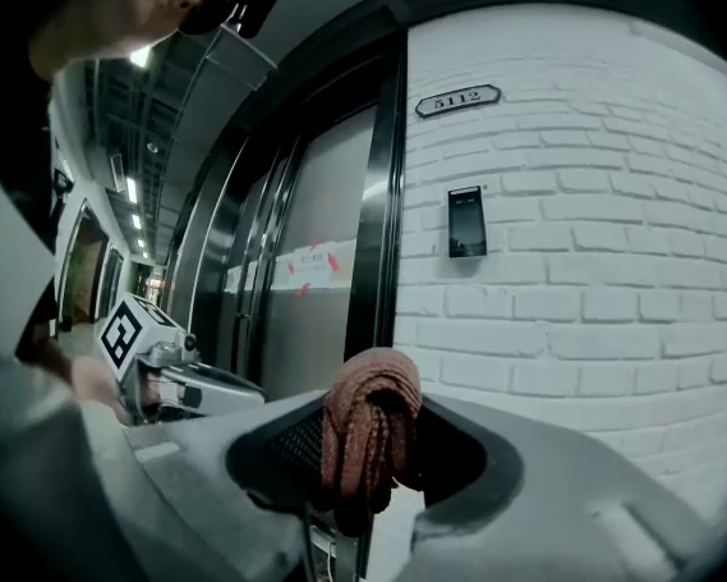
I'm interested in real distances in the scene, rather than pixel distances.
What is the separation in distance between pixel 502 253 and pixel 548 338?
17.4 centimetres

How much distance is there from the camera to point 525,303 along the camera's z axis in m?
0.274

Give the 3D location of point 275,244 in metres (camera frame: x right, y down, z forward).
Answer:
(-0.541, -0.282, 1.121)

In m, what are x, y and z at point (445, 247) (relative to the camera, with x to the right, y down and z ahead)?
(0.170, -0.092, 0.377)

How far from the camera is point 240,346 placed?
107.9 cm

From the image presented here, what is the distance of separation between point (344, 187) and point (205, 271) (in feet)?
5.389

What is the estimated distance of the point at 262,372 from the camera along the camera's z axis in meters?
0.987

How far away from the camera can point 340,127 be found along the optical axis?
1.081m

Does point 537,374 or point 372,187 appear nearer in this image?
point 537,374

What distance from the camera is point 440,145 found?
1.393ft

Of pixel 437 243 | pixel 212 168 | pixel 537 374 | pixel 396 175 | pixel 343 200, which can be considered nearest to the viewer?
pixel 537 374

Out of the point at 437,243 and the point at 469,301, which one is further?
the point at 437,243

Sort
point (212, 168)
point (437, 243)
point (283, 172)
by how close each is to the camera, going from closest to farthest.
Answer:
1. point (437, 243)
2. point (283, 172)
3. point (212, 168)

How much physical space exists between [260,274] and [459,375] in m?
1.085

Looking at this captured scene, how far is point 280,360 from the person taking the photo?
904 millimetres

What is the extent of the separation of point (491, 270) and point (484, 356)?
15.9cm

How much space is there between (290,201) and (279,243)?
0.302 metres

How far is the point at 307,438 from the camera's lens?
7.4cm

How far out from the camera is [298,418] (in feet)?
0.234

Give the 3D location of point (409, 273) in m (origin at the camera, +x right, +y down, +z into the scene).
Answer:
(0.100, -0.039, 0.413)

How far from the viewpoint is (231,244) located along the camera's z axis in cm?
170.7

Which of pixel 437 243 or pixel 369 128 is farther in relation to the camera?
pixel 369 128

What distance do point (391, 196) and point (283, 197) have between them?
39.80 inches
